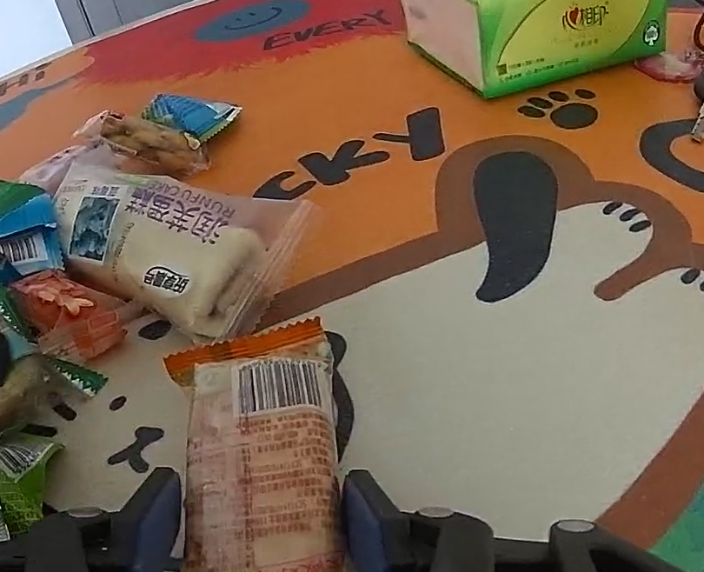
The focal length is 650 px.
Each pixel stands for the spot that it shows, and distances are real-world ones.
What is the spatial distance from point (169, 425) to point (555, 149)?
0.659 ft

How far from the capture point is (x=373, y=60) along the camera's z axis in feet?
1.253

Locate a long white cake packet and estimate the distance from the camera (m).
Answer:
[170,253], 0.212 m

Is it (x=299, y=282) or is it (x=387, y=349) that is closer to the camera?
(x=387, y=349)

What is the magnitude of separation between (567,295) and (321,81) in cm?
21.8

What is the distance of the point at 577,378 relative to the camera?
0.186 meters

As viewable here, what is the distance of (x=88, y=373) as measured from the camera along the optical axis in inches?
8.51

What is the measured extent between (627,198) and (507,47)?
10.2cm

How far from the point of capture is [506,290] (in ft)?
0.715

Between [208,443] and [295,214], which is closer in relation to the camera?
[208,443]

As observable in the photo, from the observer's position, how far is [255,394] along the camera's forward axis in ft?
0.445

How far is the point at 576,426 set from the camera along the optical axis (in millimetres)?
174

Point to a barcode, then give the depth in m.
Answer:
[280, 387], 0.137 m

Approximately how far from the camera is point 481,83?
312 millimetres

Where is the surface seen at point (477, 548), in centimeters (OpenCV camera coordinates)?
(1.9, 3.6, 8.5)

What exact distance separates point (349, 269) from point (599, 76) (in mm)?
198

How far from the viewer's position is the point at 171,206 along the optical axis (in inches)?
8.59

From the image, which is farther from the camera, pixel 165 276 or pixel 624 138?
pixel 624 138

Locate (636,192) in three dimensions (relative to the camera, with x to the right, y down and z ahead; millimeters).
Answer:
(118, -39, 248)
